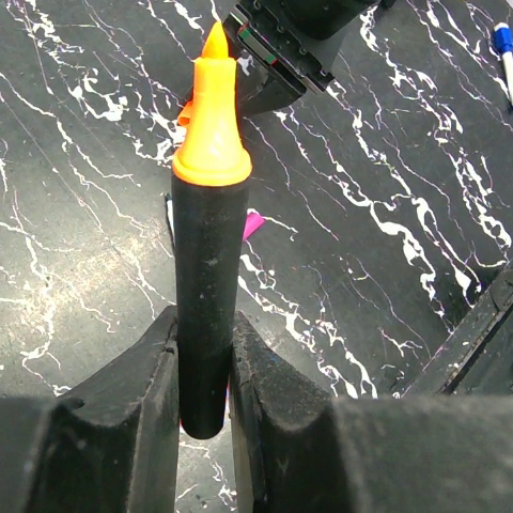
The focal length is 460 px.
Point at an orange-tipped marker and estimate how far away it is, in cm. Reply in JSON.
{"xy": [212, 160], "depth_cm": 8.6}
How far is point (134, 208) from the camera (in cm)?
33.3
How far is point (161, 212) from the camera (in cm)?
34.0
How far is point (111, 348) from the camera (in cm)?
30.3
